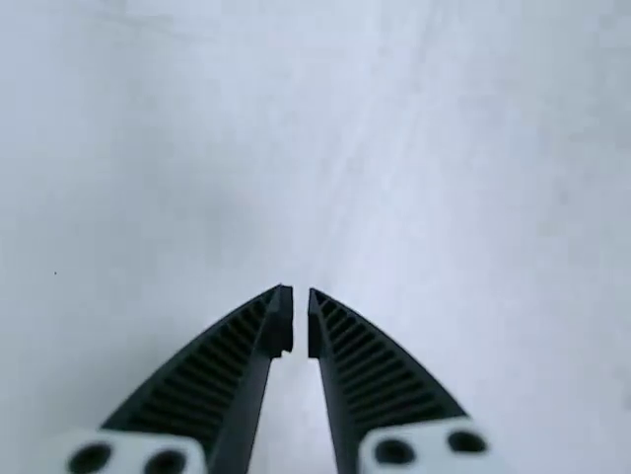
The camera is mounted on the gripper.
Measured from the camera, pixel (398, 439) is 7.5 centimetres away.
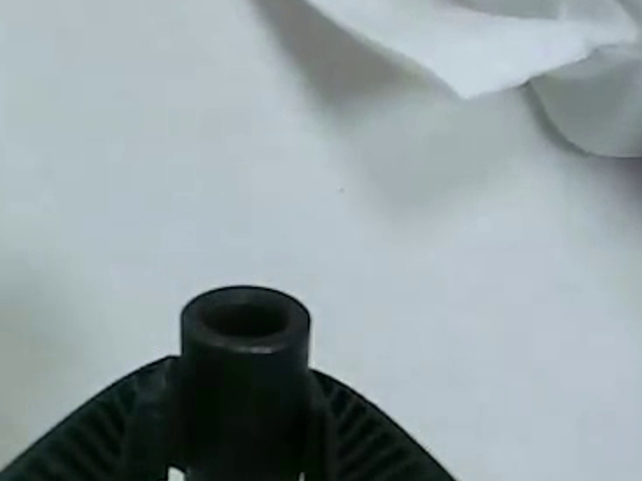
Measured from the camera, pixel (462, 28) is 18.1 centimetres away.
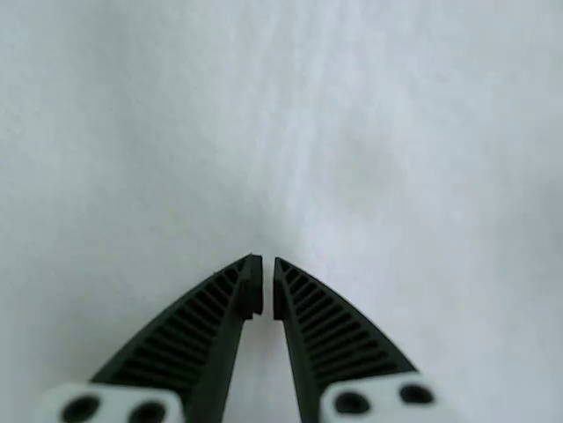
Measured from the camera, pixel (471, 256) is 12.7 centimetres away.
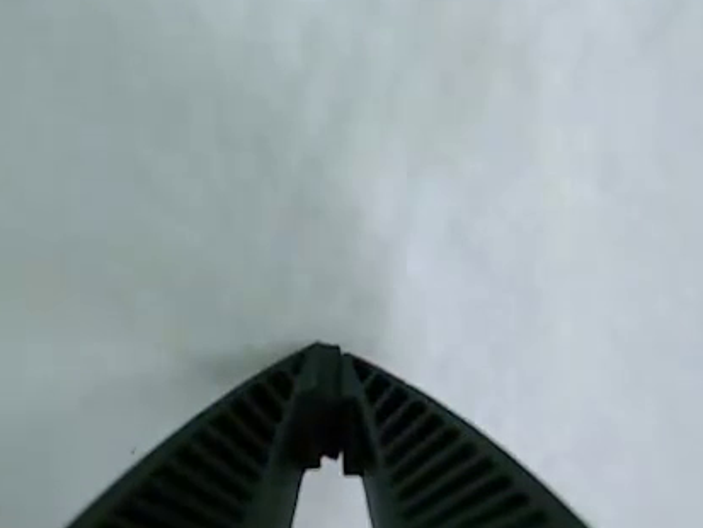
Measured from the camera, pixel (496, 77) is 11.9 centimetres away.
